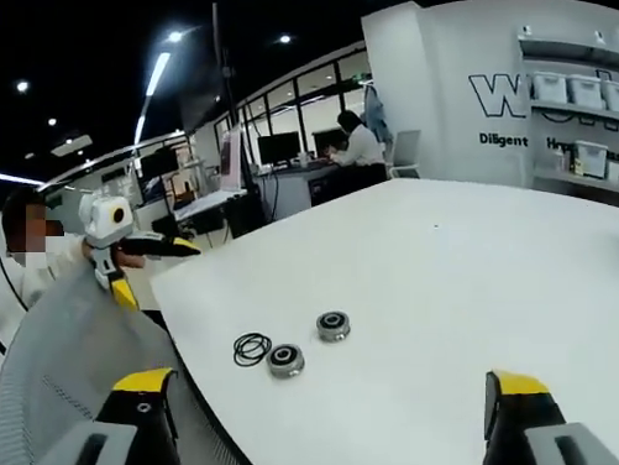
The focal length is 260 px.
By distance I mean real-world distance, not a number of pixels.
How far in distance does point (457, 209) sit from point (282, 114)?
4779 mm

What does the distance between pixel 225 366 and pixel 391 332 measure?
8.21 inches

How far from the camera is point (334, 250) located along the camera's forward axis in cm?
55.3

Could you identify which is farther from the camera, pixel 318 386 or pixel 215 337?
pixel 215 337

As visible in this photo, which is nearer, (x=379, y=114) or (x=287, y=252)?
(x=287, y=252)

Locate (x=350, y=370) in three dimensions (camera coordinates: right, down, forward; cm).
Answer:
(4.2, 14.5, 24.7)

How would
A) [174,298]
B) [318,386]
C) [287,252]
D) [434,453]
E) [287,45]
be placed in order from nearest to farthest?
1. [434,453]
2. [318,386]
3. [174,298]
4. [287,252]
5. [287,45]

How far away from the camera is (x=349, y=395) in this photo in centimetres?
21.6

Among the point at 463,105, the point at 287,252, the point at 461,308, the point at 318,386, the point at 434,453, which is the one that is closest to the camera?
the point at 434,453

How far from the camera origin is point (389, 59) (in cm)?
218.9

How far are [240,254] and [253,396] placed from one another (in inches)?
17.22

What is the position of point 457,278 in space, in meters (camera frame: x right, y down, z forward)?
(0.232, 0.070, 0.360)

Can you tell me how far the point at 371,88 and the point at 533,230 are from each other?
8.217 ft

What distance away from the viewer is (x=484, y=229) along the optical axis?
0.510 meters

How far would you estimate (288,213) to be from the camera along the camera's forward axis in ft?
8.807

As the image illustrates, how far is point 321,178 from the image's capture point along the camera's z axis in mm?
2423

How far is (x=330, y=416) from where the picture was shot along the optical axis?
197mm

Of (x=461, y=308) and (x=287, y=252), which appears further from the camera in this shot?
(x=287, y=252)

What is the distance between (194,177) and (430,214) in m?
4.953

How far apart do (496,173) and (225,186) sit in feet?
3.987

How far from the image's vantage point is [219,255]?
25.71 inches

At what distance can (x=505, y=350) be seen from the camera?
0.205m

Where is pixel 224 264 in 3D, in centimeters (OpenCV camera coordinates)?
(-20.2, 7.2, 59.3)
